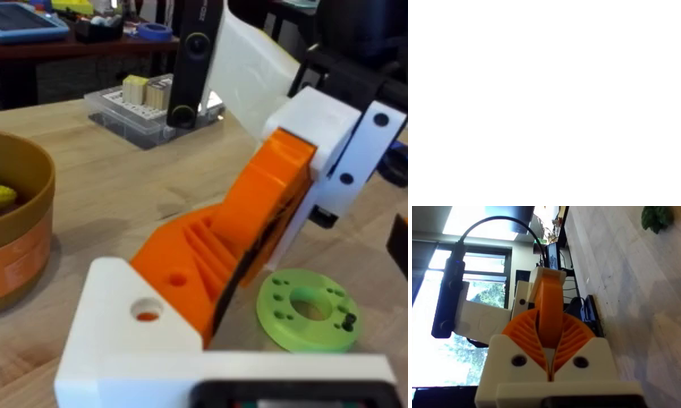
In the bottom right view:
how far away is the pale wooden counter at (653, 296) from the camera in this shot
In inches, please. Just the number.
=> 11.4
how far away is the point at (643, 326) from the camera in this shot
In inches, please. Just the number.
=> 12.2
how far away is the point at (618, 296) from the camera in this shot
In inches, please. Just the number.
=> 15.1
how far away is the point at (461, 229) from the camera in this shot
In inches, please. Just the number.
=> 93.1
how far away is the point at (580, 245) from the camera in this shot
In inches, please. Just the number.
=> 24.2
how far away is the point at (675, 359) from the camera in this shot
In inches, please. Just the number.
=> 9.8
